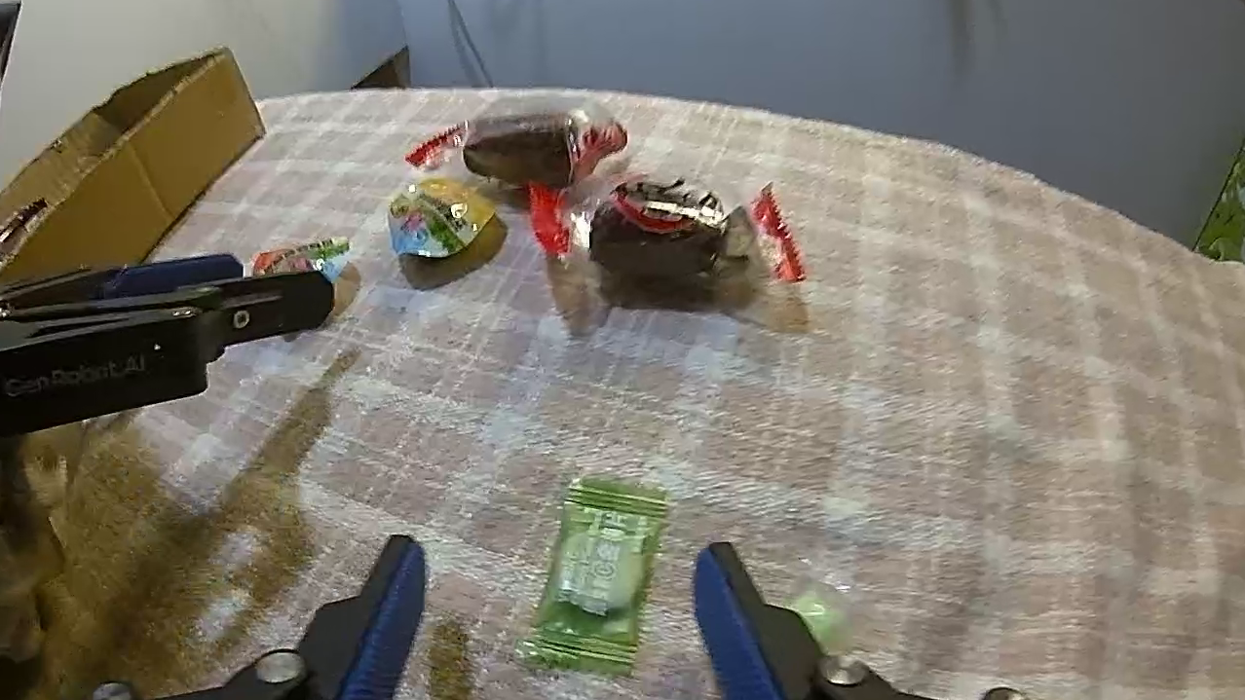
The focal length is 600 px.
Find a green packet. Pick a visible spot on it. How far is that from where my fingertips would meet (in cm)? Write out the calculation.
Where the fingertips would meet: at (558, 565), depth ≈ 12.9 cm
Green packet: at (611, 525), depth ≈ 14.3 cm
Ahead = object depth − fingertip depth = 14.3 − 12.9 = 1.4 cm
Right of the fingertips ≈ 1.3 cm
Down from the fingertips ≈ -0.6 cm
Total distance = √(ahead² + right² + down²) = √(1.4² + 1.3² + (-0.6)²) = 2.0 cm
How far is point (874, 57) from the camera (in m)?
0.513
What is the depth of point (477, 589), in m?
0.140
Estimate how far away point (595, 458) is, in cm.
15.9
